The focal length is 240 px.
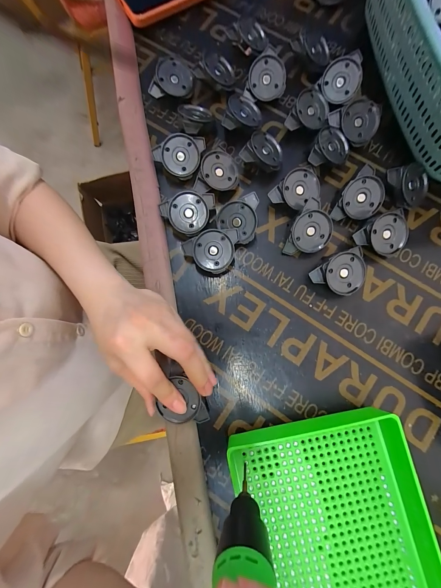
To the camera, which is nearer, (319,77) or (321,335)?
(321,335)

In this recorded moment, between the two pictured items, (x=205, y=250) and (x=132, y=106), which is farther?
(x=132, y=106)

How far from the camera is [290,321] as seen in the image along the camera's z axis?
0.852ft

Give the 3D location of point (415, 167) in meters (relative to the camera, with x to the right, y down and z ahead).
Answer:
(0.201, -0.130, 0.255)

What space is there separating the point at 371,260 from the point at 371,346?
9.4 centimetres

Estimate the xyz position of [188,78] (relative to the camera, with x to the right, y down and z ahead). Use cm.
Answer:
(-3.9, -26.2, 29.9)

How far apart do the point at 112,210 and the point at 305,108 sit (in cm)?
82.9

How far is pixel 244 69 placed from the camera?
0.318 meters

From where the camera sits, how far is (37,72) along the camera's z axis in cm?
131.7

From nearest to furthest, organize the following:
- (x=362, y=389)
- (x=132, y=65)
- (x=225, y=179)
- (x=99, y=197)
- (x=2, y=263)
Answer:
(x=2, y=263) < (x=362, y=389) < (x=225, y=179) < (x=132, y=65) < (x=99, y=197)

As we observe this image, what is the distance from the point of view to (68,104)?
4.226 feet

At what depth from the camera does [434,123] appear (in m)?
0.235

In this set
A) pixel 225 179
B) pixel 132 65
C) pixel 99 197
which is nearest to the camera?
pixel 225 179

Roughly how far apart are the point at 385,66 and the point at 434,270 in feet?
0.795

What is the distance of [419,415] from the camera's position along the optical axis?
9.47 inches

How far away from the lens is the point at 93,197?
2.873 feet

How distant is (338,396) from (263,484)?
0.359 feet

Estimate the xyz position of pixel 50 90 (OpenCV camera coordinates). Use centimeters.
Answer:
(-91.4, -109.0, 131.2)

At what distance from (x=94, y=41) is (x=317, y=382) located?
48.27 inches

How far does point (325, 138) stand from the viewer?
0.279m

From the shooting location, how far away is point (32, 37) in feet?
4.102

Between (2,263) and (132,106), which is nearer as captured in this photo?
(2,263)

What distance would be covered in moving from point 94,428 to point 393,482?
14.29 inches
